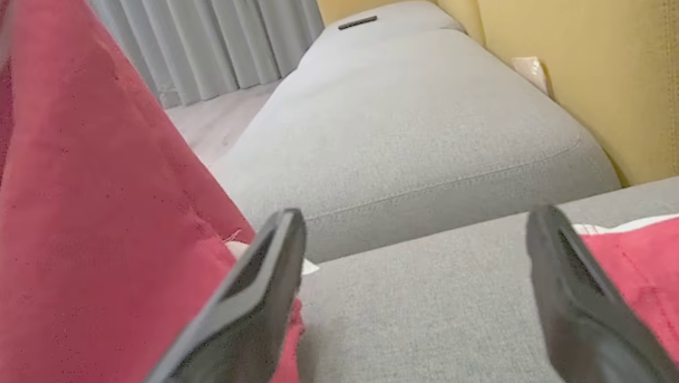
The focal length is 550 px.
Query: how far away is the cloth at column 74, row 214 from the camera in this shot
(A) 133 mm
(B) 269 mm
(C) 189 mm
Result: B
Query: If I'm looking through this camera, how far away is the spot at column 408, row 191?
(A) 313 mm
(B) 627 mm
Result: B
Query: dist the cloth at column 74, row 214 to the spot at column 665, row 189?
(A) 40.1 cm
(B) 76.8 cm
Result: A
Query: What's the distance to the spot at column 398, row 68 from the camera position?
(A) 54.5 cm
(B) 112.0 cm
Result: B
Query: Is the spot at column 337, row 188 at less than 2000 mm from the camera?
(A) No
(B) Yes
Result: B
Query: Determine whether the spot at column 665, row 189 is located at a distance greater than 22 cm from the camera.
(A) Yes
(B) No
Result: A
